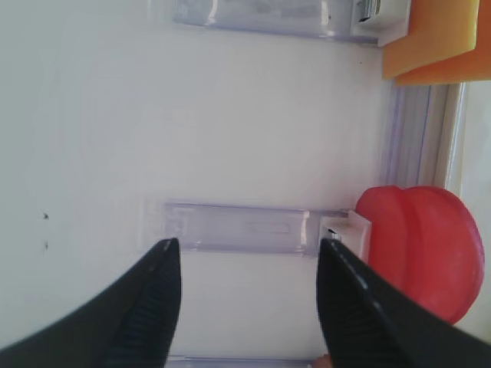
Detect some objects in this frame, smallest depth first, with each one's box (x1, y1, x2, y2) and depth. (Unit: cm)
- orange plastic object: [396, 0, 491, 85], 19.2 cm
- orange plastic object: [384, 0, 479, 79], 19.3 cm
- orange plastic object: [404, 187, 484, 324], 19.8 cm
- orange plastic object: [356, 186, 423, 298], 19.8 cm
- white plastic clip: [351, 0, 411, 47], 22.6 cm
- white plastic clip: [320, 211, 371, 263], 23.2 cm

